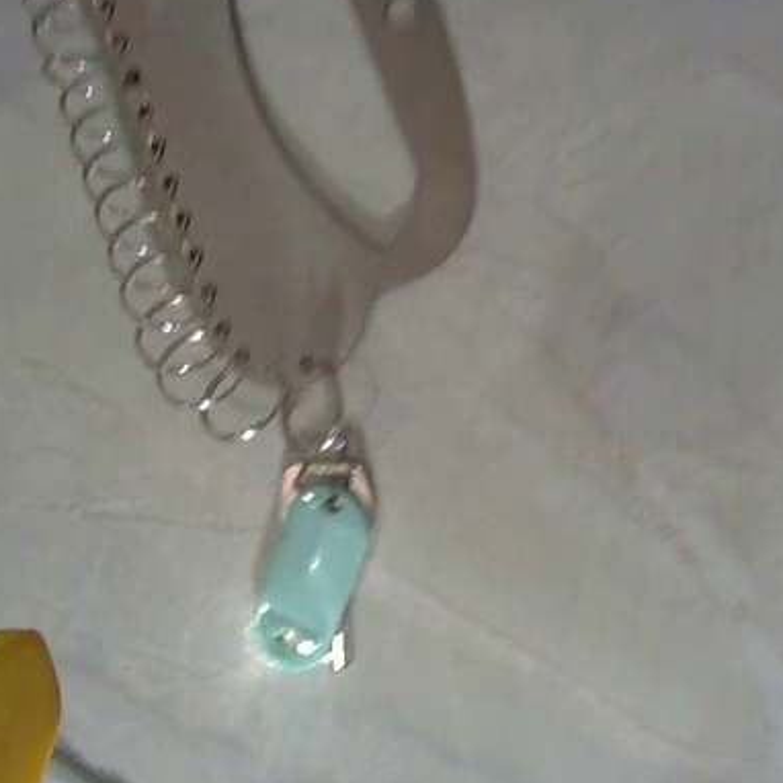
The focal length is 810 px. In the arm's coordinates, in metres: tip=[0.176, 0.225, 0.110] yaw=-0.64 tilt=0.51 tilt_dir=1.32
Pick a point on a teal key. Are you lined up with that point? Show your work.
Teal key: pixel (320, 550)
Spot straight below the gripper: (535, 518)
Offset right in the image ≈ -0.054 m
Offset up in the image ≈ -0.009 m
Image right, in the arm's axes = (cos(yaw), sin(yaw)) = (cos(-0.64), sin(-0.64)) = (0.802, -0.597)
Image up, in the arm's axes = (-sin(yaw), cos(yaw)) = (0.597, 0.802)
Move = offset right × image right + offset up × image up = -0.054 × (0.802, -0.597) + (-0.009) × (0.597, 0.802) = (-0.049, 0.025) m
New position = tip + move = (0.176, 0.225) + (-0.049, 0.025) = (0.127, 0.250) m
Length of the move = √((-0.049)² + 0.025²) = 0.055 m
Lined up (within 0.02 m)? 0.055 ≥ 0.02, so no
